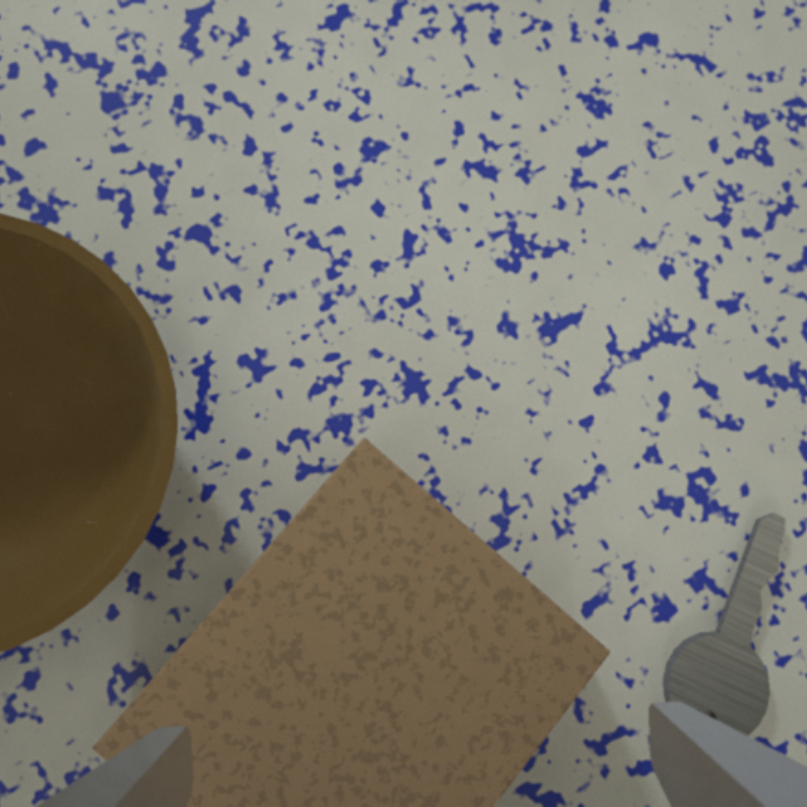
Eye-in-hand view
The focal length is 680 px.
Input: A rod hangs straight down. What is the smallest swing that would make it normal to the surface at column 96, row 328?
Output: Roughly 50°
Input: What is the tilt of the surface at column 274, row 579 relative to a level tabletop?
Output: Roughly 0°
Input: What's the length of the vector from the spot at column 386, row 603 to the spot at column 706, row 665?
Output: Roughly 8 cm
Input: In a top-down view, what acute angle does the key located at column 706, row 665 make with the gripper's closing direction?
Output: Roughly 72°
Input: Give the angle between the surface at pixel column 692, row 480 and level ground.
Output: Roughly 0°
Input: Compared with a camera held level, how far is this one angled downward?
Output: Roughly 82°
